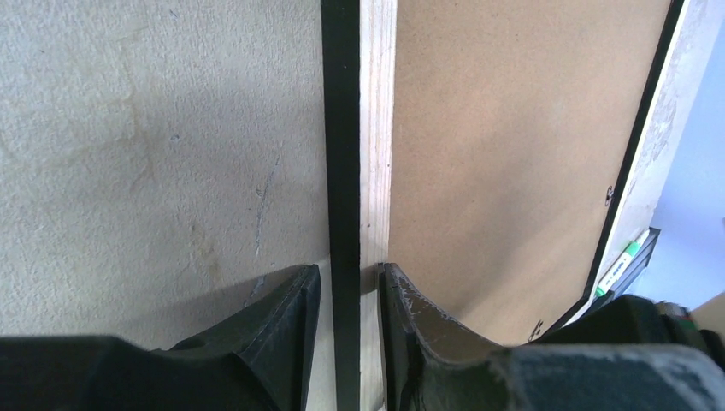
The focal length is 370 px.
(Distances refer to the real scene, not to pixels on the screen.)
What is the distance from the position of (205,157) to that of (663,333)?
16.0 cm

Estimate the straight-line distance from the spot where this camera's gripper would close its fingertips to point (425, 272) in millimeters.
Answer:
61

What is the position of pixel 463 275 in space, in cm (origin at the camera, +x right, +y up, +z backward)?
(5.8, -4.0, -22.3)

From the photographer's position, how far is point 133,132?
0.10 metres

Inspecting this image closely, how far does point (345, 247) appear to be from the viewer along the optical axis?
0.492 ft

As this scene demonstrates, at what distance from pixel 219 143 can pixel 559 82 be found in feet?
0.67

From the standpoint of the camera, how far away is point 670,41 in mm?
311

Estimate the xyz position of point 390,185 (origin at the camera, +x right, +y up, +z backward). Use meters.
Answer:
(0.009, 0.010, -0.151)

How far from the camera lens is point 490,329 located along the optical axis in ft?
0.91

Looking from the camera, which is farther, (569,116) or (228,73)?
(569,116)

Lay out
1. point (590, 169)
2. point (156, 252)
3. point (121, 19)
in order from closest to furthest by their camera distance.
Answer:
point (121, 19), point (156, 252), point (590, 169)

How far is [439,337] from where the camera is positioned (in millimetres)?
75

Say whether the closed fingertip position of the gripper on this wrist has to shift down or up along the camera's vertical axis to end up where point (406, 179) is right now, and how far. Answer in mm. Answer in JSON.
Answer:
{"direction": "up", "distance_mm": 38}

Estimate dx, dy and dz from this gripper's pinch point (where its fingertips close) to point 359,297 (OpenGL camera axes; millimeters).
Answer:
(4, -13, -9)

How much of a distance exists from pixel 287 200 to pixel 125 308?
2.36 inches

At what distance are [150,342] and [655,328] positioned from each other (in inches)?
6.60

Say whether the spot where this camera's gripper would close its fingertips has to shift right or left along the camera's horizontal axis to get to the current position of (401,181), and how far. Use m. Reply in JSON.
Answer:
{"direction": "right", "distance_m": 0.022}

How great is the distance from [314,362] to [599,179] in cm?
29.9

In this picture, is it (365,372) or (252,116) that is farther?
(365,372)

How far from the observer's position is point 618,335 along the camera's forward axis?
5.10 inches

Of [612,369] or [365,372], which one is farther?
[365,372]

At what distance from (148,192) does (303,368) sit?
0.07 m

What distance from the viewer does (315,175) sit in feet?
0.45

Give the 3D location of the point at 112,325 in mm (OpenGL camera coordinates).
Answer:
(-76, -35, -108)

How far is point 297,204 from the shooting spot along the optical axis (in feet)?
0.45

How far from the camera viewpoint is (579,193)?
30.6 centimetres

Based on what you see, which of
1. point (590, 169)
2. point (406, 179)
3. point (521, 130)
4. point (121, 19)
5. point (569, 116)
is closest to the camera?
point (121, 19)
